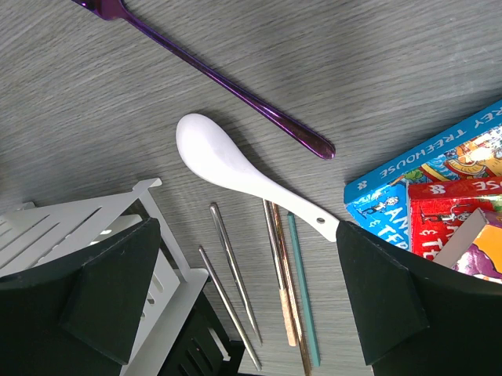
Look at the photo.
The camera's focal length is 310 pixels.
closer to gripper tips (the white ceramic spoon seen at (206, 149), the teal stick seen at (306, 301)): the white ceramic spoon
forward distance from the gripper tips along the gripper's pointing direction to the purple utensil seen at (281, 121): 69 millimetres
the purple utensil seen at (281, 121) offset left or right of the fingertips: right 20 millimetres
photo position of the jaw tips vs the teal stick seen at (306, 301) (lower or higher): higher
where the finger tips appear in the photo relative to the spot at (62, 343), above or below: above
